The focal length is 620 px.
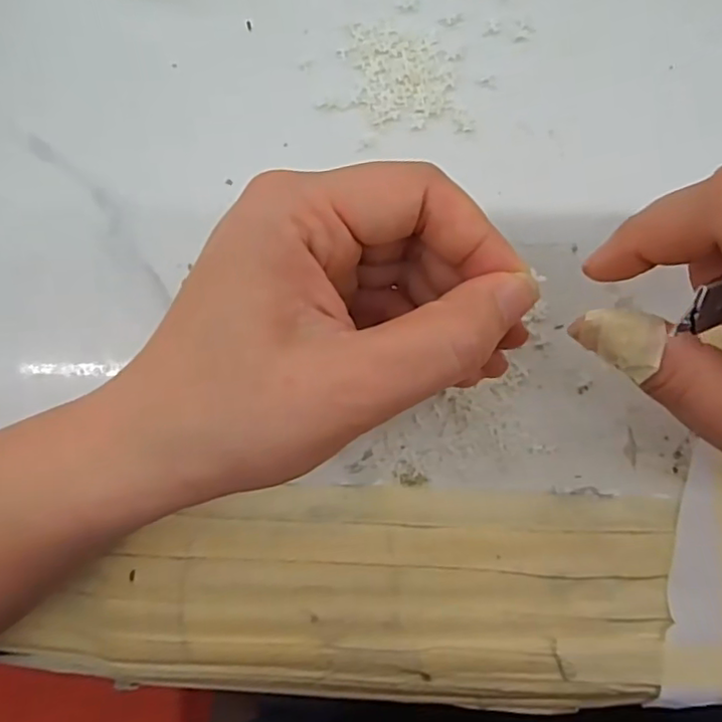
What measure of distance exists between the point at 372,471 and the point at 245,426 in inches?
3.52

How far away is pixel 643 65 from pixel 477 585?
0.650ft

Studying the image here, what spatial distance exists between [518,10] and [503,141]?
52mm

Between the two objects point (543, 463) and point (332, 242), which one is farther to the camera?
point (543, 463)

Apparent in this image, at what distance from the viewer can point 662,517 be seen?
0.22 m

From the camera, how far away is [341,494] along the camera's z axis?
22.7cm

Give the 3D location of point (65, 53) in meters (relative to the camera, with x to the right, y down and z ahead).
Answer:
(-0.117, -0.123, 0.236)

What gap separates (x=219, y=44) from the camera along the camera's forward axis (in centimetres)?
23.4

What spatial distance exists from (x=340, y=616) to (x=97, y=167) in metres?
0.19

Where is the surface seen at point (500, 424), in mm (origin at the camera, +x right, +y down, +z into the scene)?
(50, 21, 221)

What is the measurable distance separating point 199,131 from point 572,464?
18.6 centimetres

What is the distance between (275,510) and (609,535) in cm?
11.7

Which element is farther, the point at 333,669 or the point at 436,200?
the point at 333,669

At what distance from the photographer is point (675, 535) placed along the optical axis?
0.22m

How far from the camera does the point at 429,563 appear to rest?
8.59 inches

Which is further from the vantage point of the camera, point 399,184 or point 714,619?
point 714,619

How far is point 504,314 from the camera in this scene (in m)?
0.16

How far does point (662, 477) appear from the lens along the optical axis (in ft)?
0.71

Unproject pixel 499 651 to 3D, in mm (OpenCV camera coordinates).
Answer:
(47, 95, 216)

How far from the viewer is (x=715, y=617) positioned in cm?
21.3

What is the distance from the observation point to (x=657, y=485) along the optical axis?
0.22 m
